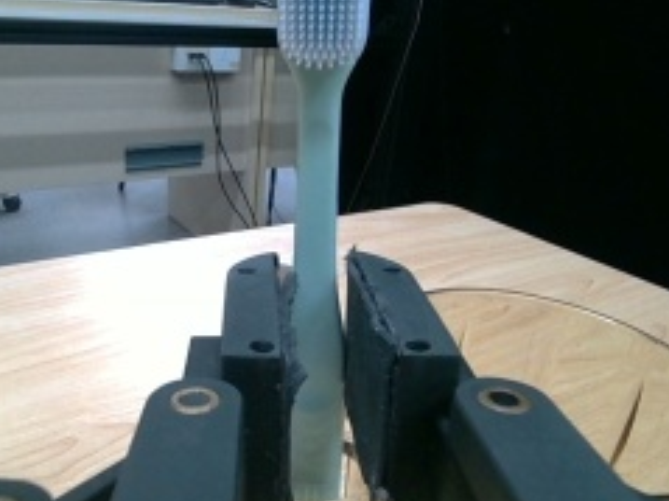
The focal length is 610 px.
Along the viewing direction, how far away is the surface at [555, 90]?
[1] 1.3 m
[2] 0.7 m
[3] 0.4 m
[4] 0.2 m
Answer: 1
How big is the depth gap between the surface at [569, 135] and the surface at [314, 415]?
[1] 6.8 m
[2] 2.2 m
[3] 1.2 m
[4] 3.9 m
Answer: 3
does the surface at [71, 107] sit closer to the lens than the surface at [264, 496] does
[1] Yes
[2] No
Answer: 2
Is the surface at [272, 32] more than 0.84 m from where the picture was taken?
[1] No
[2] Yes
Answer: 2
